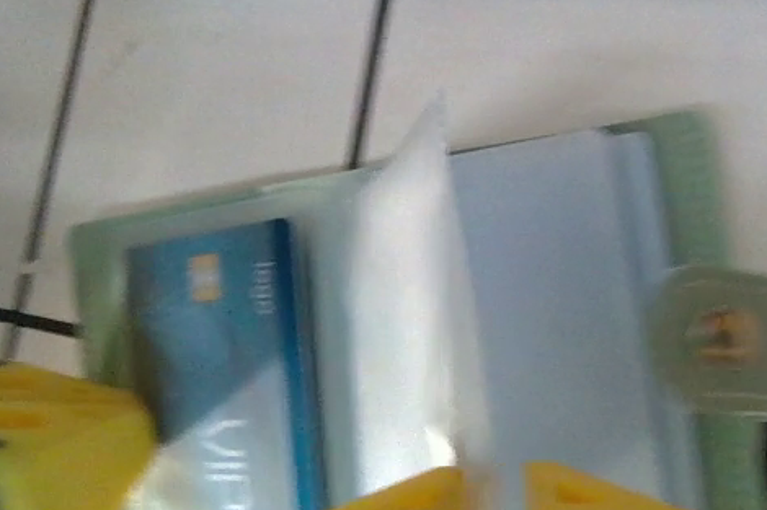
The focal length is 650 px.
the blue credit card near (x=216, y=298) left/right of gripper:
Left
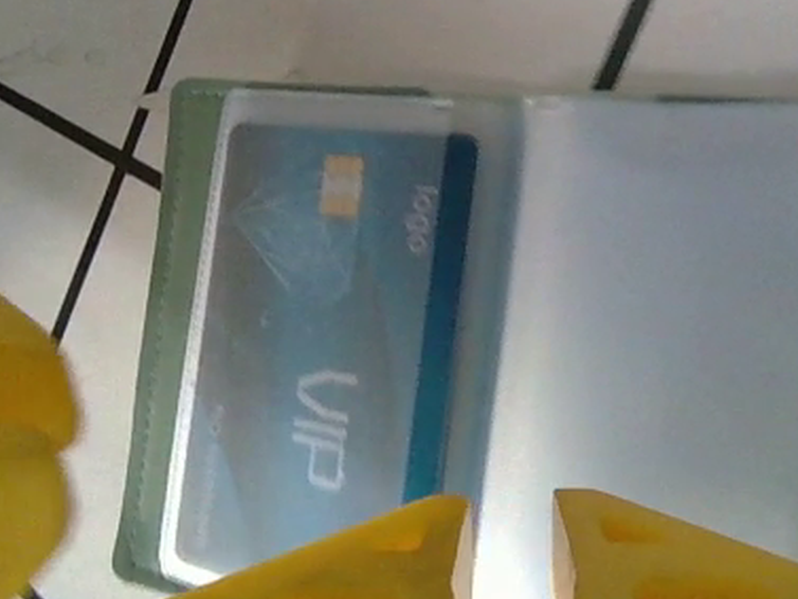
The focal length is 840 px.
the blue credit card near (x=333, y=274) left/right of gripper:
Left
